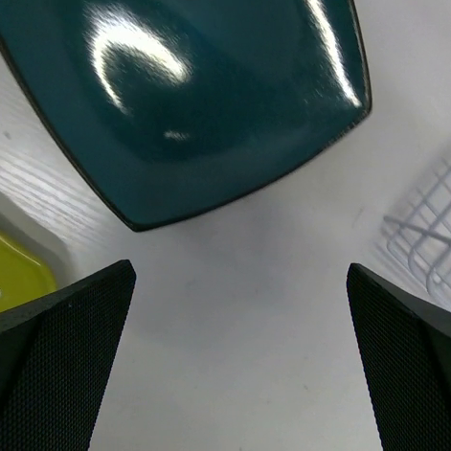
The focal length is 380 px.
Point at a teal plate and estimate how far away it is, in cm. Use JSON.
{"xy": [183, 99], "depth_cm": 21.2}
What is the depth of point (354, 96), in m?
0.230
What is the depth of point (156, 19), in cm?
20.0
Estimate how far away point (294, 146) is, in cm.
23.2
